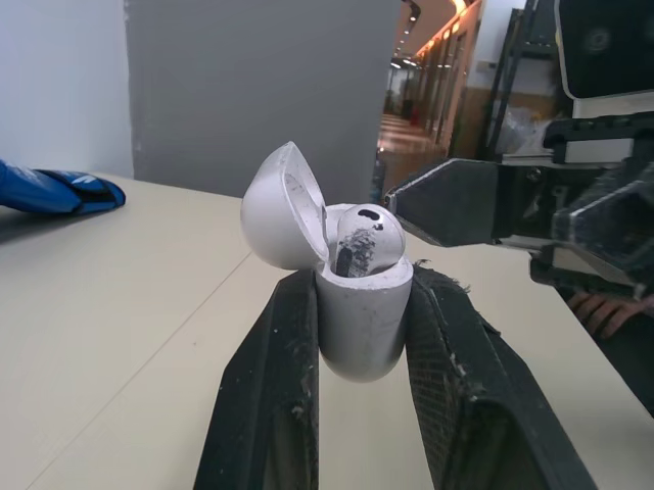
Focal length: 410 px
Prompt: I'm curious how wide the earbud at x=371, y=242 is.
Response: 14mm, roughly.

